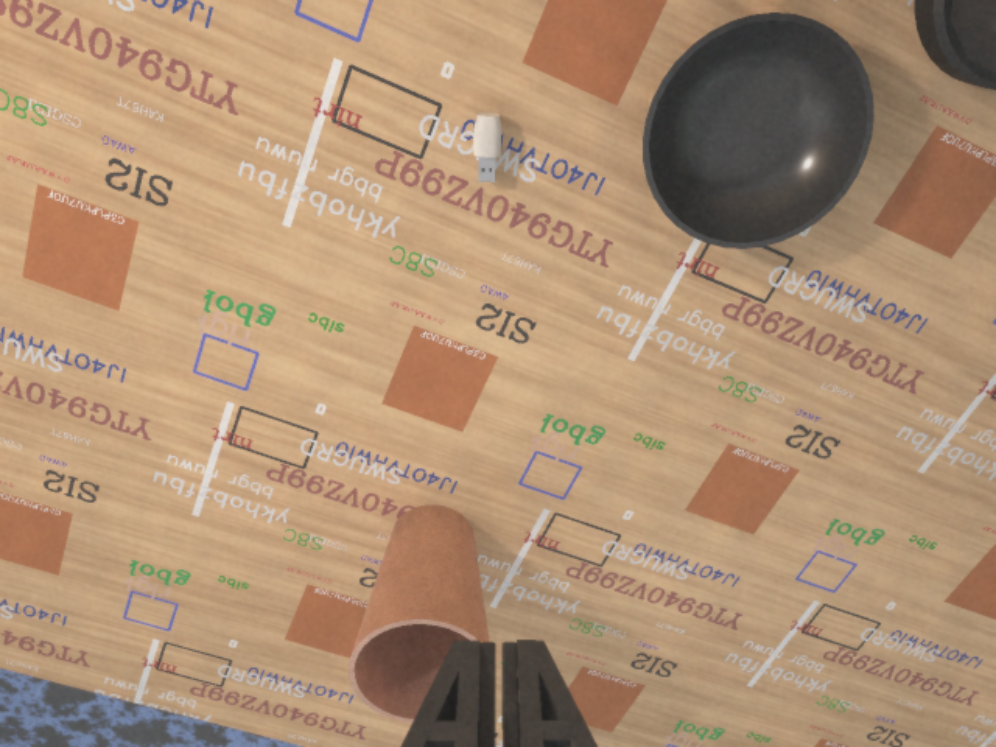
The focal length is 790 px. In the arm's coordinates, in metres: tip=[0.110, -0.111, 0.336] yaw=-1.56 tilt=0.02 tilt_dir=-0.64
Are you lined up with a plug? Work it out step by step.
Plug: at (487, 145)
Going straight down, the gripper lands at: (487, 178)
Gap right in the image ≈ 0.001 m
Gap up in the image ≈ 0.016 m
Image right, in the arm's axes = (cos(yaw), sin(yaw)) = (cos(-1.56), sin(-1.56)) = (0.011, -1.000)
Image up, in the arm's axes = (-sin(yaw), cos(yaw)) = (1.000, 0.011)
Move = gap right × image right + gap up × image up = 0.001 × (0.011, -1.000) + 0.016 × (1.000, 0.011) = (0.016, -0.001) m
New position = tip + move = (0.110, -0.111) + (0.016, -0.001) = (0.126, -0.112) m
Length of the move = √(0.016² + (-0.001)²) = 0.016 m
Lined up (within 0.02 m)? 0.016 < 0.02, so yes
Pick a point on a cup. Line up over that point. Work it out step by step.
Cup: at (417, 593)
Going straight down, the gripper lands at: (487, 178)
Gap right in the image ≈ -0.038 m
Gap up in the image ≈ -0.191 m
Image right, in the arm's axes = (cos(yaw), sin(yaw)) = (cos(-1.56), sin(-1.56)) = (0.011, -1.000)
Image up, in the arm's axes = (-sin(yaw), cos(yaw)) = (1.000, 0.011)
Move = gap right × image right + gap up × image up = -0.038 × (0.011, -1.000) + (-0.191) × (1.000, 0.011) = (-0.191, 0.036) m
New position = tip + move = (0.110, -0.111) + (-0.191, 0.036) = (-0.081, -0.075) m
Length of the move = √((-0.191)² + 0.036²) = 0.194 m
Lined up before the move (within 0.02 m)? 0.194 ≥ 0.02, so no
